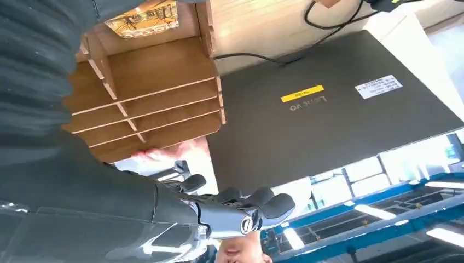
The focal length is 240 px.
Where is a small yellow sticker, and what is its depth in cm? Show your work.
Location: (311, 90)
Edge pixels: (281, 100), (322, 87)
Apparent size = √((322 - 281)² + (100 - 87)²) = 43 px
Physical size ≈ 7.8 cm
Depth = focal length × physical size / apparent size = 240 × 7.8 / 43 = 43.5 cm
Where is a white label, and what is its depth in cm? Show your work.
Location: (384, 84)
Edge pixels: (359, 93), (396, 80)
Apparent size = √((396 - 359)² + (93 - 80)²) = 39 px
Physical size ≈ 6.7 cm
Depth = focal length × physical size / apparent size = 240 × 6.7 / 39 = 41.2 cm
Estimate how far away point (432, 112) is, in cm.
35.8
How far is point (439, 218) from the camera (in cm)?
397.6
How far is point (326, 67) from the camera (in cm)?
44.9
